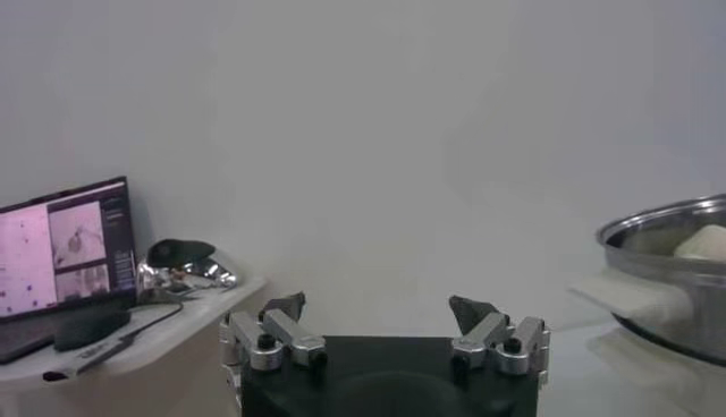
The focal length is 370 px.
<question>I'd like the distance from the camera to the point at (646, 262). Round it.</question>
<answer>~0.29 m</answer>
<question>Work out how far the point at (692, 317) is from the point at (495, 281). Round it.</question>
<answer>~0.42 m</answer>
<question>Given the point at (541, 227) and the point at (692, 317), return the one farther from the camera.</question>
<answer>the point at (541, 227)</answer>
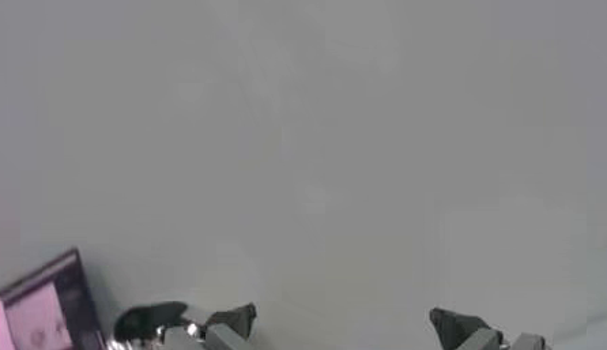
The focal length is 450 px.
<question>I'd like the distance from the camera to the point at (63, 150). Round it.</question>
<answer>~0.84 m</answer>
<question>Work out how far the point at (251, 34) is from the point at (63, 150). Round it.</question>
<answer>~0.41 m</answer>
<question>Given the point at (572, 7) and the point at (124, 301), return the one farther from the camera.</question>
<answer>the point at (124, 301)</answer>
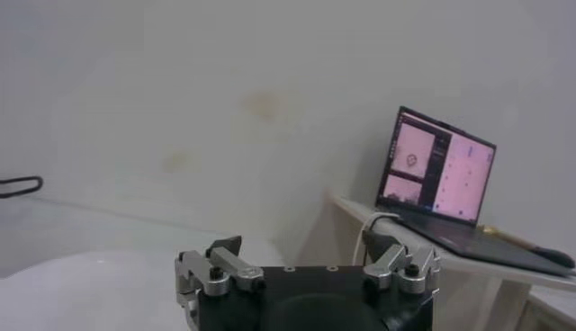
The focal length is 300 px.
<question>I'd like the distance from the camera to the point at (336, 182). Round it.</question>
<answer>~0.79 m</answer>
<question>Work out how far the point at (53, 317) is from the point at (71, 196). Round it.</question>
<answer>~0.38 m</answer>
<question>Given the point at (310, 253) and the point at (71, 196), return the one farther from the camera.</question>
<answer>the point at (310, 253)</answer>
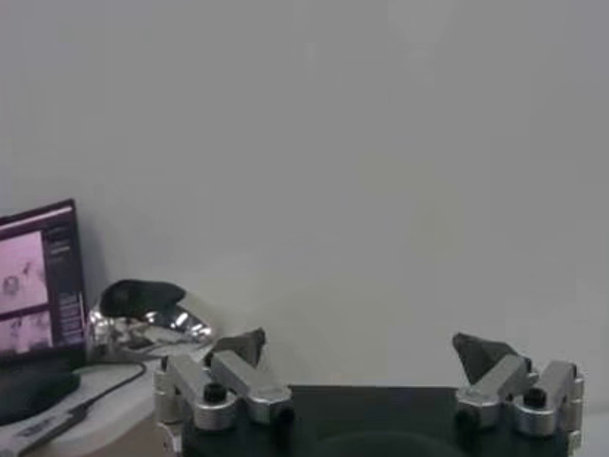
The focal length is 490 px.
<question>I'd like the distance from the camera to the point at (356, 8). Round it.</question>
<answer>~0.68 m</answer>
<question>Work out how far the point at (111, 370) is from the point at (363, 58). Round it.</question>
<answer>~0.55 m</answer>
